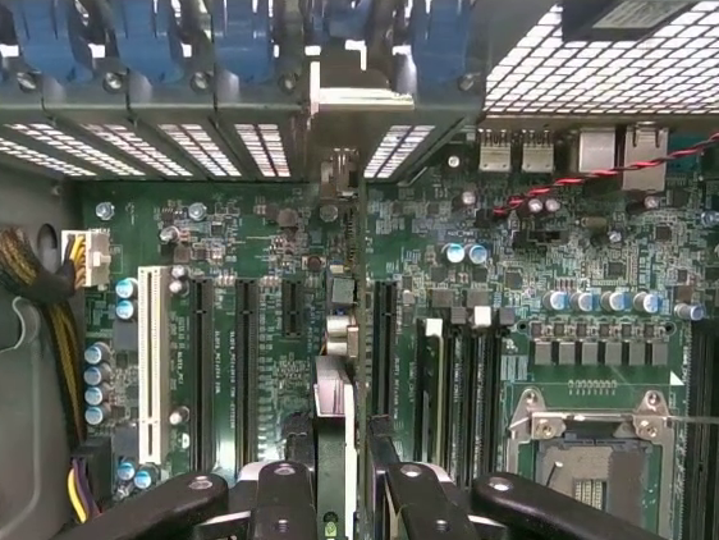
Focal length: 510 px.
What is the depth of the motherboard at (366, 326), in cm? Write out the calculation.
Physical span ≈ 27.4 cm
Edges: (85, 307), (690, 349)
Apparent span = sqrt((690 - 85)^2 + (349 - 307)^2) = 606 px
Depth = focal length * physical span / apparent span = 510 * 27.4 / 606 = 23.1 cm
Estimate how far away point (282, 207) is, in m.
0.225
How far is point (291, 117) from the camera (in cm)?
12.4
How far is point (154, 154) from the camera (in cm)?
16.9
